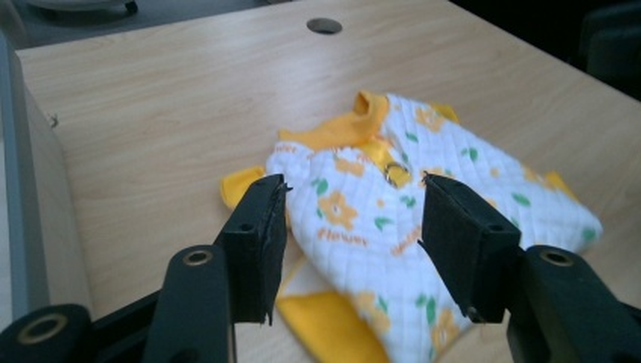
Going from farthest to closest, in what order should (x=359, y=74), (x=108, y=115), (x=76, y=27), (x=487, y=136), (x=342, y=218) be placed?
(x=76, y=27)
(x=359, y=74)
(x=487, y=136)
(x=108, y=115)
(x=342, y=218)

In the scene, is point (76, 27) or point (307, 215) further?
point (76, 27)

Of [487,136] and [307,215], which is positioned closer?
[307,215]

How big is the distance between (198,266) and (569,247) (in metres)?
0.253

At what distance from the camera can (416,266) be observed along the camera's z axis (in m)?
0.187

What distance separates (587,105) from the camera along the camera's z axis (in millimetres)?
381

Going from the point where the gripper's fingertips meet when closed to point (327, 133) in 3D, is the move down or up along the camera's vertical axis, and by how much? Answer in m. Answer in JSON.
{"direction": "up", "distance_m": 0.049}

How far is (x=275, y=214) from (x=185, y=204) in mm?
183

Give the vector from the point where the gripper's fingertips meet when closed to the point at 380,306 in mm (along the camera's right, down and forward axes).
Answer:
(21, 57, 55)

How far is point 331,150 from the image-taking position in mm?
261

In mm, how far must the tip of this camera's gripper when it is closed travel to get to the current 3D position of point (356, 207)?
116

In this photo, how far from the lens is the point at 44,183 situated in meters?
0.181

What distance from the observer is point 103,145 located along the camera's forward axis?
274 millimetres

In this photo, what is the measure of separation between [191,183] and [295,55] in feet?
0.710

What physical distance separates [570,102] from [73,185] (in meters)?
0.508

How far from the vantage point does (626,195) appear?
29.2 cm

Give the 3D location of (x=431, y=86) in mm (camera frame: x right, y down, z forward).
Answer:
(127, -109, 376)

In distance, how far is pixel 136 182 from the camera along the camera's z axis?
25.4 cm

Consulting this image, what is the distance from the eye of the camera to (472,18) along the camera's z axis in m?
0.507

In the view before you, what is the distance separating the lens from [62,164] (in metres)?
0.250

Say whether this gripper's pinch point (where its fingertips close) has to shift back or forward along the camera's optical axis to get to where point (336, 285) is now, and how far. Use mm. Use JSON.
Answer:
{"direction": "forward", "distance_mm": 68}

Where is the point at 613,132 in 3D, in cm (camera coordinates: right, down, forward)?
(31.5, -5.3, 35.1)

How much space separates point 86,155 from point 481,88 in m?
0.407

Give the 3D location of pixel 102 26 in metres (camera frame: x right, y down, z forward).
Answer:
(-0.946, -0.672, 1.406)

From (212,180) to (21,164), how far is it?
0.410 ft

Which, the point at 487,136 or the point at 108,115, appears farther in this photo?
the point at 487,136

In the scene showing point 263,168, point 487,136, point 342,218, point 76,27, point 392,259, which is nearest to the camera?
point 392,259
